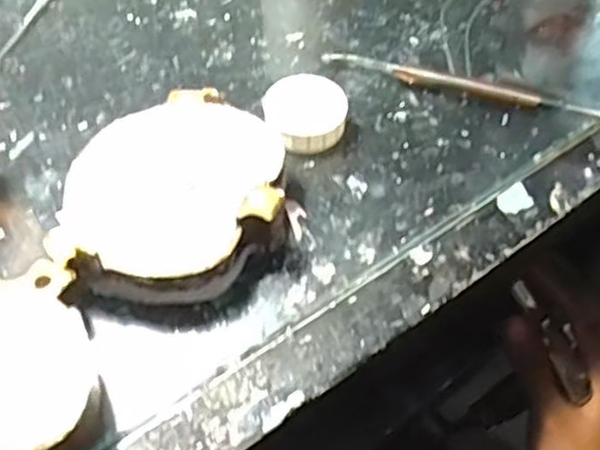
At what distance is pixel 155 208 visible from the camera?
1.052 ft

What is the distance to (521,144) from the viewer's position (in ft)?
1.285

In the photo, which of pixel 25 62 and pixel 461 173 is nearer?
pixel 461 173

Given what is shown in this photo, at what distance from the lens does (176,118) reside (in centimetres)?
35.8

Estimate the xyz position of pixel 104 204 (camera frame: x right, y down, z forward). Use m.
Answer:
(-0.087, -0.009, 0.323)

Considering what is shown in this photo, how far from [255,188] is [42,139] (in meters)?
0.138

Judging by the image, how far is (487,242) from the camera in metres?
0.349

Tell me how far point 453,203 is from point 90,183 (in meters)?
0.181

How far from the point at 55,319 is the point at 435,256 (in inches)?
6.86

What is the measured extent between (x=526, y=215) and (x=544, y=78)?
311mm

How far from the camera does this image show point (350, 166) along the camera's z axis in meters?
0.380

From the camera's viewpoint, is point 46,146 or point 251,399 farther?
point 46,146

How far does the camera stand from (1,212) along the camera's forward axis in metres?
0.362

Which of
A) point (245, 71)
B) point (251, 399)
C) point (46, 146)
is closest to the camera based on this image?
point (251, 399)

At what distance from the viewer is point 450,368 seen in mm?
445

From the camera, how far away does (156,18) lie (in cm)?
45.8

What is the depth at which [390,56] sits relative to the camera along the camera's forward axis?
1.440ft

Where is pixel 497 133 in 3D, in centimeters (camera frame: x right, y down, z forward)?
(11.6, -5.4, 39.6)

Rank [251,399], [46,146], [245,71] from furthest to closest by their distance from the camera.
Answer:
[245,71] → [46,146] → [251,399]

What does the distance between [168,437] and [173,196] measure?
0.104m

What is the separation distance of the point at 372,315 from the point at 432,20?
0.232 meters

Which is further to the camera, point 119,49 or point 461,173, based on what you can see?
point 119,49

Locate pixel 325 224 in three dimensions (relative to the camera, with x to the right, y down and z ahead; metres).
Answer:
(0.013, -0.001, 0.355)
